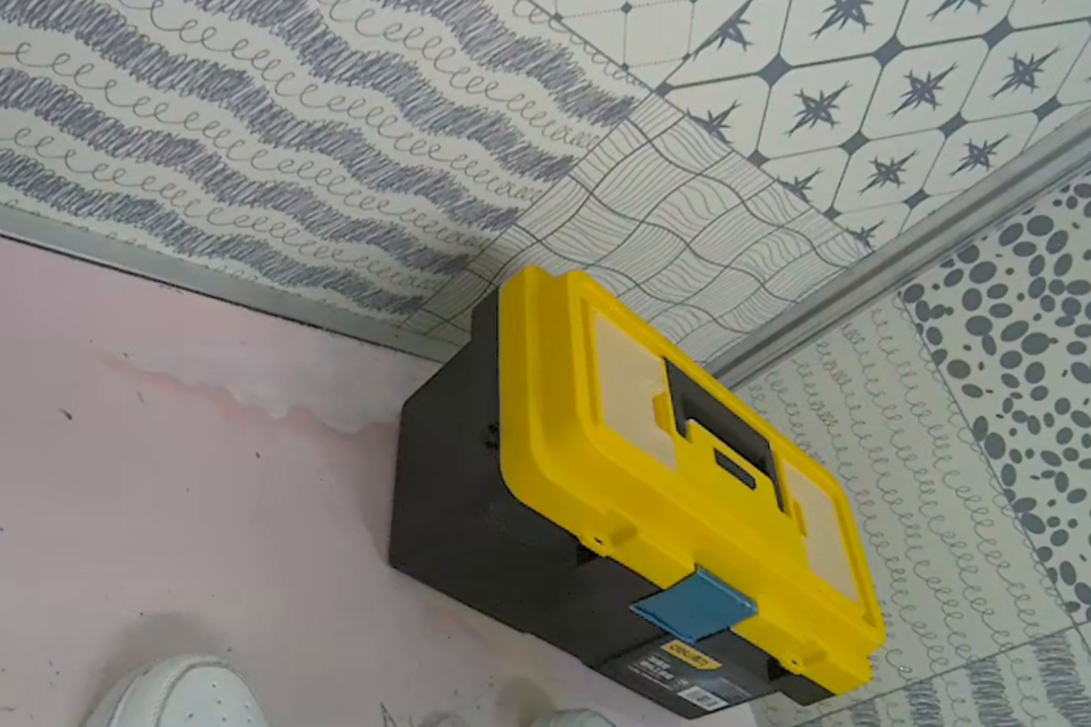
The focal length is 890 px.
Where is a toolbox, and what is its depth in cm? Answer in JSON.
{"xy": [611, 504], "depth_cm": 51.8}
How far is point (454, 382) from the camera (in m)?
0.618
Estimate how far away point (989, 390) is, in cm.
79.6
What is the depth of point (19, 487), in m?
0.450
